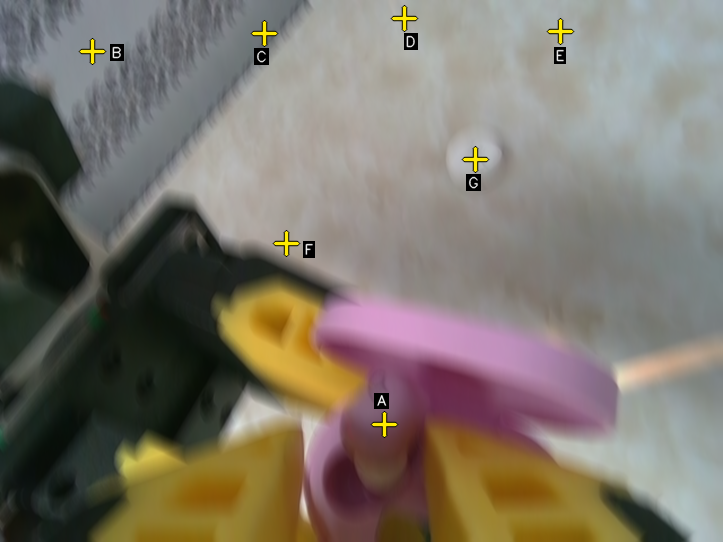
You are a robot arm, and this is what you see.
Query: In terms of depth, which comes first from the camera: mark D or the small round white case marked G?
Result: the small round white case marked G
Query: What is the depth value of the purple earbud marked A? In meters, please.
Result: 0.086m
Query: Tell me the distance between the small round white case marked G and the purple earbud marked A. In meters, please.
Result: 0.346m
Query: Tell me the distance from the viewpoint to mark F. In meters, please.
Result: 0.463m
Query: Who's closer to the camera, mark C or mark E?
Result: mark E
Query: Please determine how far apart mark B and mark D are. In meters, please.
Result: 0.377m
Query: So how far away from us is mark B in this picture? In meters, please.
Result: 0.525m
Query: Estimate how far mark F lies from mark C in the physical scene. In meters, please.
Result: 0.400m
